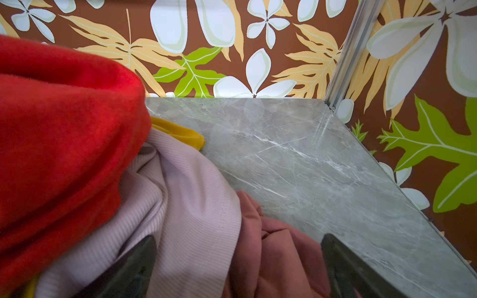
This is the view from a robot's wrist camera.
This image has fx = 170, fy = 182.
To center on the bright red cloth seen at (65, 134), the arm must translate left.
The remaining forward travel before the fingers are even with the dusty rose-pink cloth seen at (278, 255) is 2.6 centimetres.
In the gripper's camera frame, the direction toward the dusty rose-pink cloth seen at (278, 255) is down.
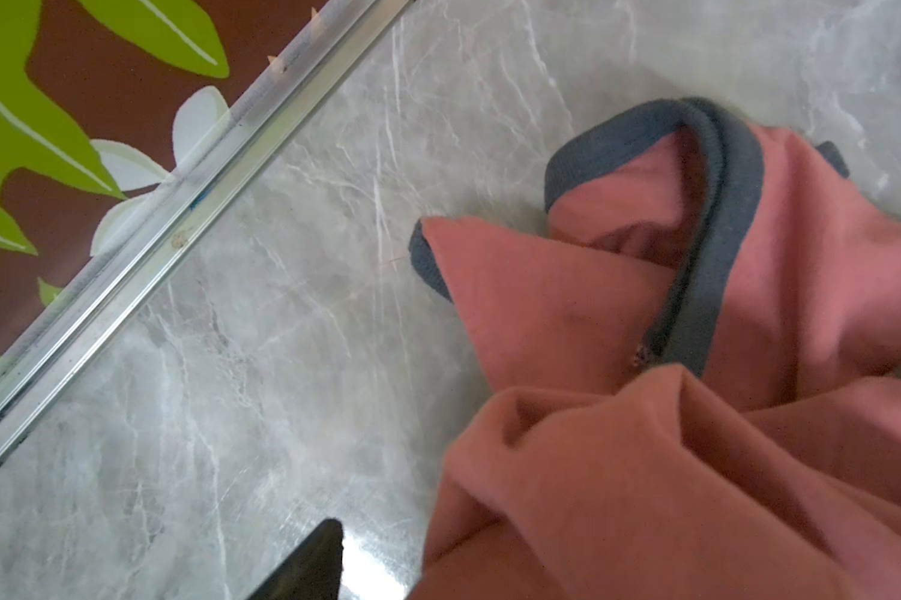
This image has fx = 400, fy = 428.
To center on the frame rail seen at (110, 253), the arm must translate left.
The remaining forward travel before the fingers are even with the frame rail seen at (110, 253) is 15.2 centimetres.
In the gripper's camera frame, the direction toward the frame rail seen at (110, 253) is up.
